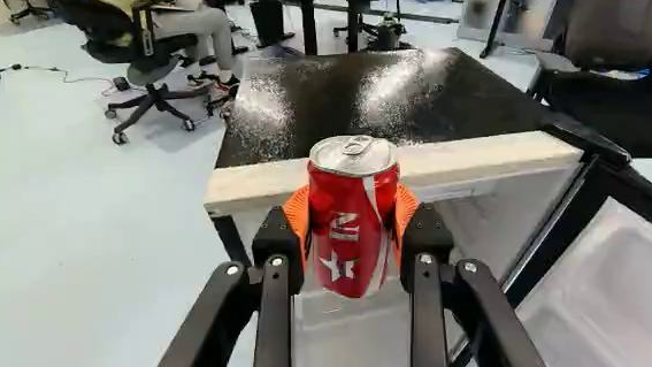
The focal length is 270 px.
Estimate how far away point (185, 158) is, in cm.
156.3
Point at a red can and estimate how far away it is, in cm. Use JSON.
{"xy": [353, 170], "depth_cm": 15.2}
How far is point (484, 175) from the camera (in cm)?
31.4
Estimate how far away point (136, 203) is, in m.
1.29
